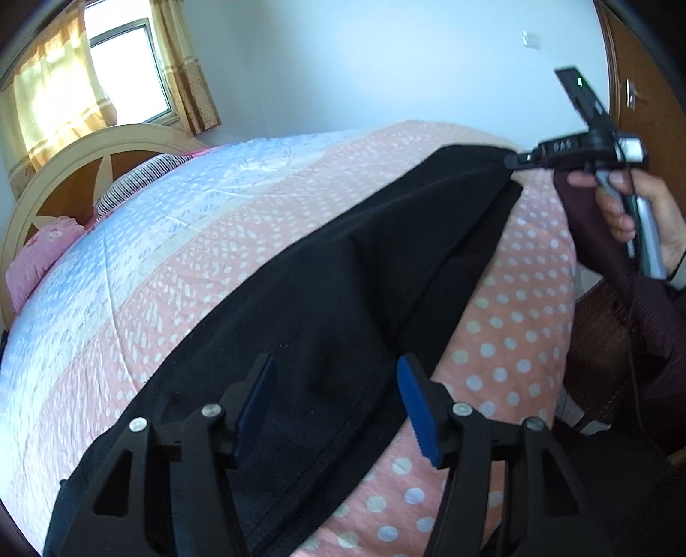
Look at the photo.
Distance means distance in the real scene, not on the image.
how far apart the point at 437,169 and the point at 275,81
=> 1946 mm
At which pixel can you see any pants, and how far away, in millimeters?
=> 343,308, 179 mm
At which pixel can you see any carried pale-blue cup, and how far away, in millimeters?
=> no carried pale-blue cup visible
How far does the point at 203,133 lie from the point of view of this shot?
=> 1510 mm
